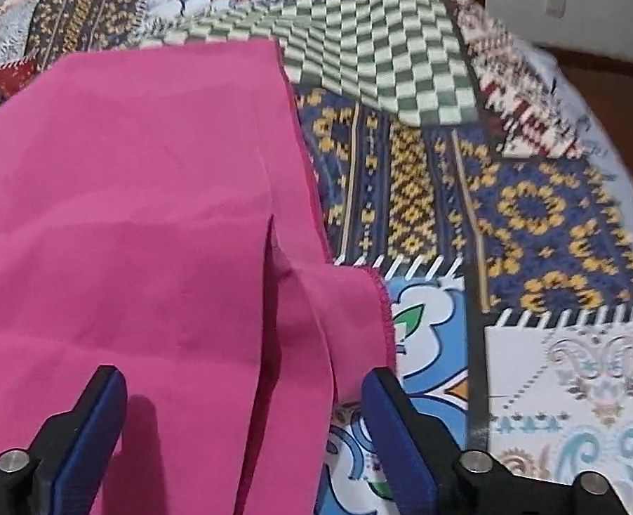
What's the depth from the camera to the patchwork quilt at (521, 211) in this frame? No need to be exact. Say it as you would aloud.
twenty-three centimetres
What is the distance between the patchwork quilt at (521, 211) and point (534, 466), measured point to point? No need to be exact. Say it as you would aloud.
fifteen centimetres
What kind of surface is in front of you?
A patchwork-patterned fabric cover
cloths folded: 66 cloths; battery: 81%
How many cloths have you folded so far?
66 cloths
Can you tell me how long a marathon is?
A marathon is about 42.2 kilometres long.
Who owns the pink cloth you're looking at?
I can't tell from the photo
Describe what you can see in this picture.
A bright pink cloth lies on a patchwork-patterned cover, with my two black and blue gripper fingers at the bottom of the view.
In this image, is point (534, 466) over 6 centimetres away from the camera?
yep
